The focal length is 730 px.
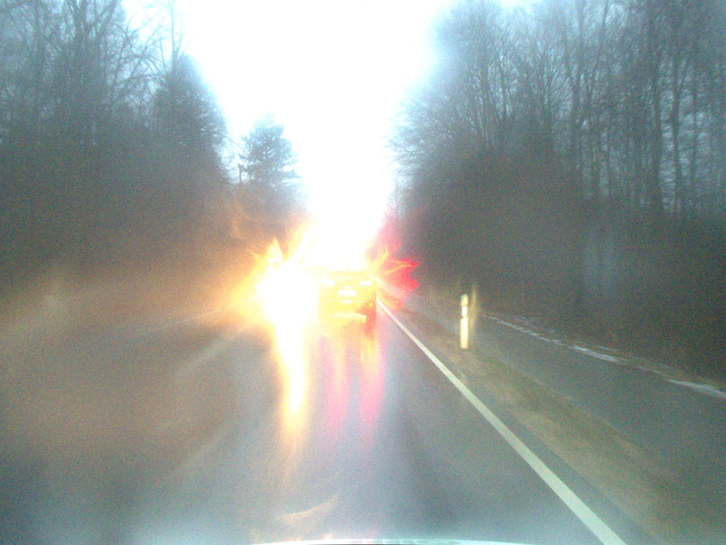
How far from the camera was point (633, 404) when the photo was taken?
30.0 feet

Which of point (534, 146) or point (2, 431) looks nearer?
point (2, 431)

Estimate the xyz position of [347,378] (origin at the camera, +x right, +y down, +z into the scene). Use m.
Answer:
(-0.45, 2.84, 20.75)

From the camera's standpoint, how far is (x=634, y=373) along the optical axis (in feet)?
42.9

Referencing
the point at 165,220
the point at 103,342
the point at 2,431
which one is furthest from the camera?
the point at 165,220

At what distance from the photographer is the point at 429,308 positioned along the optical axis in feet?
49.7

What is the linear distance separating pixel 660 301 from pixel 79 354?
65.2ft

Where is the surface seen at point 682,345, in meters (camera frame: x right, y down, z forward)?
(8.67, 1.90, 19.86)

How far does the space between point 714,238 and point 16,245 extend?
2326cm

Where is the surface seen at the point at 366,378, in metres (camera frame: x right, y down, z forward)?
(0.11, 2.85, 20.82)

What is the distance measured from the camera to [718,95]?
16.9 metres

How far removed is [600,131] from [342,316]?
14.0m

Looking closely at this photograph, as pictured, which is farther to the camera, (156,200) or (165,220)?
(165,220)

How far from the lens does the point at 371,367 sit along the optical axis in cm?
2087

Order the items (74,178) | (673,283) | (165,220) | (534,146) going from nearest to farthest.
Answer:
(673,283) < (534,146) < (74,178) < (165,220)

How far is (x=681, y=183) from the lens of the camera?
66.6ft

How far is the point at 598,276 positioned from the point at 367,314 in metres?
12.3

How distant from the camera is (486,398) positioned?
8.54m

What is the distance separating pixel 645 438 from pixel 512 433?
142 centimetres

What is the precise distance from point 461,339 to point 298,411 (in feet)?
24.9

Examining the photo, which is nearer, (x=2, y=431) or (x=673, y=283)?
(x=2, y=431)

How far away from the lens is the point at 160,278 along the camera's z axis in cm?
5482

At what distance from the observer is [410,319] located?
20.9 m
